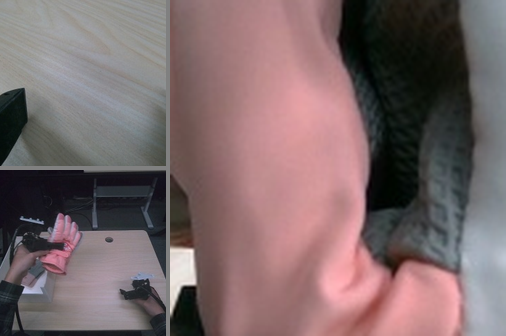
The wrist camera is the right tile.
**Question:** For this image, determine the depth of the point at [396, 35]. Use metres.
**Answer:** 0.074 m.

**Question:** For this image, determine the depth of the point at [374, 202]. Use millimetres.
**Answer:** 82 mm.

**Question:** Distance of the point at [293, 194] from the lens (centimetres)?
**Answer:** 6.5 cm.

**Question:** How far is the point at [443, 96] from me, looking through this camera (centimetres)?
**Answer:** 7.0 cm.

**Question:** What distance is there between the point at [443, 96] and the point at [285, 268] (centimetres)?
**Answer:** 2.8 cm.

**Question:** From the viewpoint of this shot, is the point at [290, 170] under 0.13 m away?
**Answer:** Yes.

